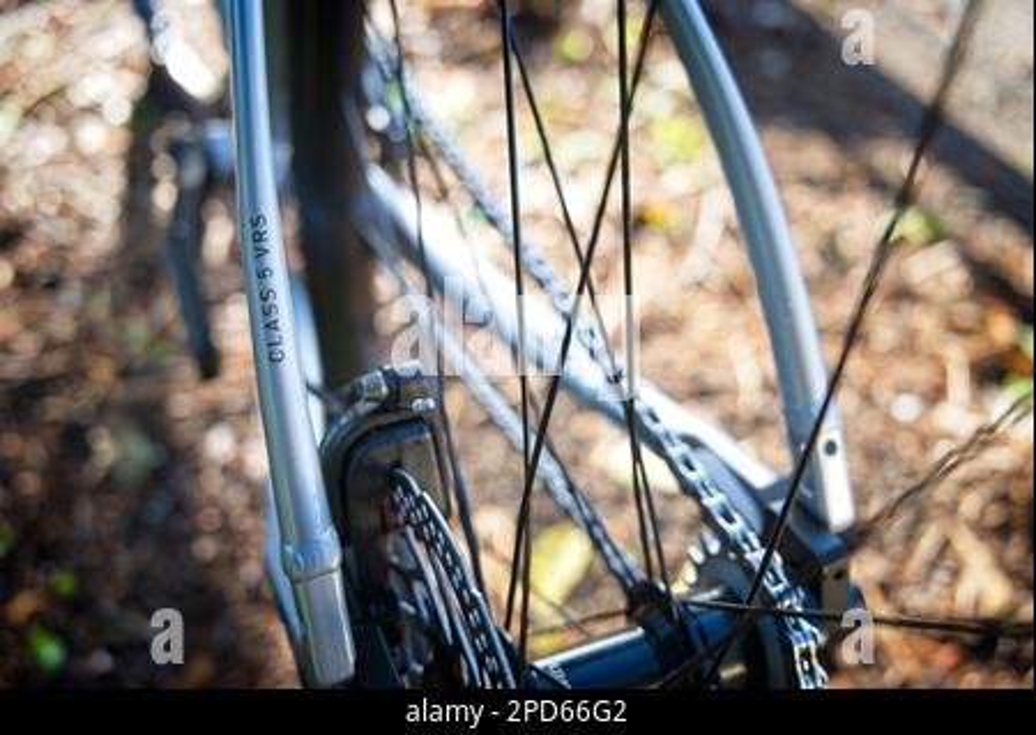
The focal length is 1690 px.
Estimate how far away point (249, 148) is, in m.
0.551
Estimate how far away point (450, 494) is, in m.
0.628
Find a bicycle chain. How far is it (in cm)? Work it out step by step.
Position in the image: (648, 420)
Edges: (376, 42), (823, 683)
Size in pixels = sqrt((823 - 376)**2 + (683 - 42)**2) = 781 px
Real size ~ 27.0 cm
Depth = focal length * real size / size in pixels = 1690 * 27.0 / 781 = 58.4 cm
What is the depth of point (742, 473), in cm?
62.8
